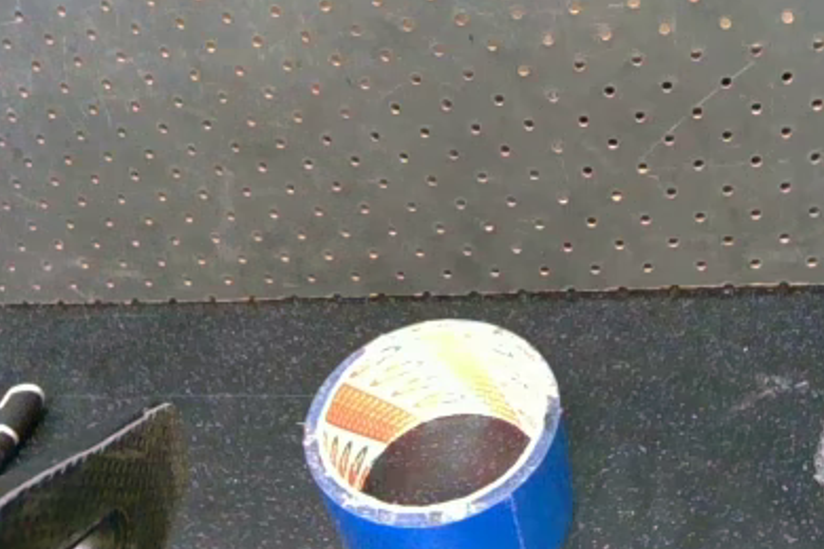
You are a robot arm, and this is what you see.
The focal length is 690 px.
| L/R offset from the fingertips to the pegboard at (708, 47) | 3.3 inches to the right |
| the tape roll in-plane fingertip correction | 1.3 inches to the left and 6.0 inches down |
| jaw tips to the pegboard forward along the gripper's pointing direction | 8.6 inches |
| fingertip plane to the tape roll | 5.5 inches |
